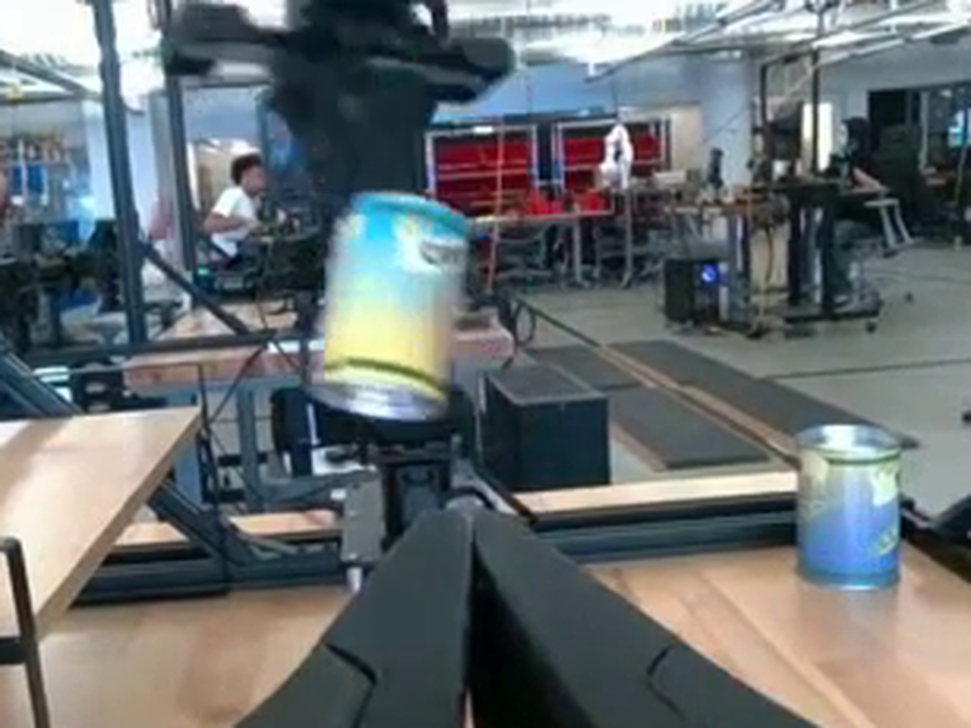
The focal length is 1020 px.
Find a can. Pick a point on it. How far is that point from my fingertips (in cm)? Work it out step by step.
Where the fingertips would meet: pixel (471, 572), depth ≈ 10.9 cm
Can: pixel (849, 455), depth ≈ 67.8 cm
Ahead = object depth - fingertip depth = 67.8 - 10.9 = 56.9 cm
Right of the fingertips ≈ 30.7 cm
Down from the fingertips ≈ 1.9 cm
Distance = sqrt(ahead^2 + right^2 + down^2) = sqrt(56.9^2 + 30.7^2 + 1.9^2) = 64.7 cm
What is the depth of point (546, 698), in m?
0.08
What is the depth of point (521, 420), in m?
2.70
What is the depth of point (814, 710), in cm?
54.0
